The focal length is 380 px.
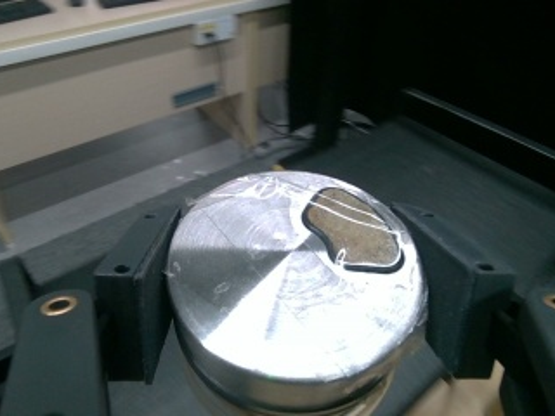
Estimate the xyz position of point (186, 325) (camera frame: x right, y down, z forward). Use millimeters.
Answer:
(-18, 24, 75)

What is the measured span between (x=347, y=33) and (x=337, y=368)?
4.775 feet

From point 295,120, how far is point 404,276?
1774mm

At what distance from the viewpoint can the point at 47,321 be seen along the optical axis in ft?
0.201

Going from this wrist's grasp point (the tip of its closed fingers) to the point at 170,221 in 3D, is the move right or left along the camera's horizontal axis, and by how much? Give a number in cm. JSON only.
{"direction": "left", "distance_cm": 2.7}

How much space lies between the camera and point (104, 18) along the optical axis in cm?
132.1

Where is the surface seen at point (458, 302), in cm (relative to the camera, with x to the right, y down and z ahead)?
(3.6, 1.9, 7.8)

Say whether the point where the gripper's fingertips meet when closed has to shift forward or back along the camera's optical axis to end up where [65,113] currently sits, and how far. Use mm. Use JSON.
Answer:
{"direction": "forward", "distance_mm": 1261}

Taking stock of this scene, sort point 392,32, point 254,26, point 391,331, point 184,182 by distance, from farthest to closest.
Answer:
point 184,182 > point 254,26 > point 392,32 > point 391,331

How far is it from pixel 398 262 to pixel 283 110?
2.098 metres

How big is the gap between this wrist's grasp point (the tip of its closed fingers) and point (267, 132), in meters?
2.079

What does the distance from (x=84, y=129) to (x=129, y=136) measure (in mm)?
452

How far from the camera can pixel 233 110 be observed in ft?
6.566

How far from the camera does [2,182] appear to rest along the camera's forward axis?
158.5 cm

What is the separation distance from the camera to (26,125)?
130.5 cm

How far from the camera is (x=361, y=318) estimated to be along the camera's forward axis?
7.6 centimetres

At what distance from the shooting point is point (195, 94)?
1736 mm

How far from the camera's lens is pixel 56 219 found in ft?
5.176

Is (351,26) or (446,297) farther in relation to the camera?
(351,26)

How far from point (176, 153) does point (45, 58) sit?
0.815 meters

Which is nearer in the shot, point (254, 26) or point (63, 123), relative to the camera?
point (63, 123)

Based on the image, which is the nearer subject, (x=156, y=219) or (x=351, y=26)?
(x=156, y=219)

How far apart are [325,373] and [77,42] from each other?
1.491m

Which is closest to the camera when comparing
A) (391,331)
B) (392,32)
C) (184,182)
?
(391,331)

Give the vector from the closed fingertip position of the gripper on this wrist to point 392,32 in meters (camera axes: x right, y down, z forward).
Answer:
(0.397, -0.618, 1.224)

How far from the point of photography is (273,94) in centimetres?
199.6

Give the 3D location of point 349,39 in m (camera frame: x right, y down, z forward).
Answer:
(0.256, -0.608, 1.371)
